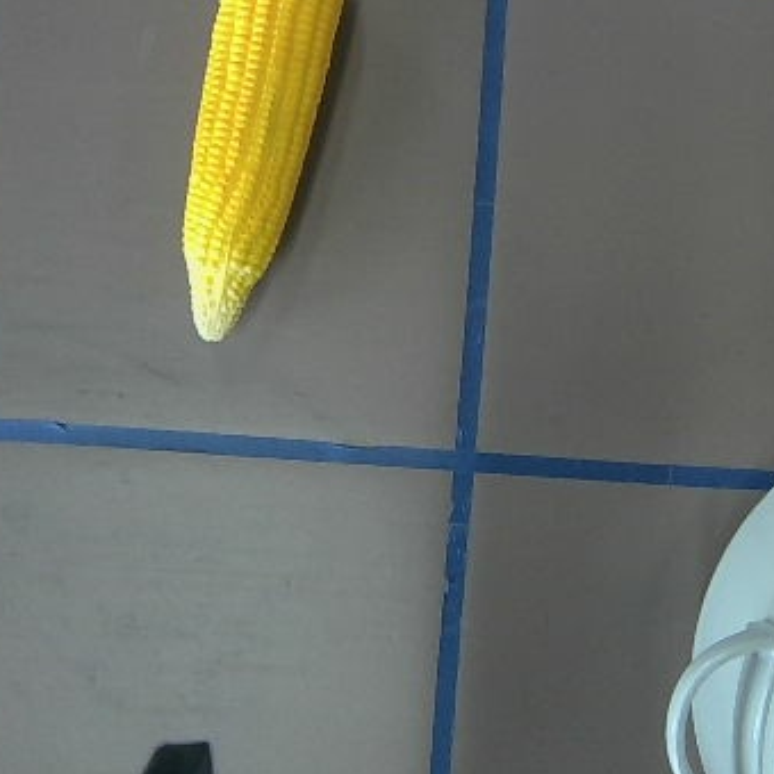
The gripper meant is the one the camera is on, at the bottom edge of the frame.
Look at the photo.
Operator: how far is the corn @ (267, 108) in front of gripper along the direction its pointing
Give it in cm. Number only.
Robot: 30.2
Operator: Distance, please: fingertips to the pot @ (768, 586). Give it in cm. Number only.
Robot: 27.6
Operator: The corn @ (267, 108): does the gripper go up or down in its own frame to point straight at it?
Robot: up
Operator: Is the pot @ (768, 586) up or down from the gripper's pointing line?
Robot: down
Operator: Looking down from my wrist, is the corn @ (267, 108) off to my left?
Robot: yes
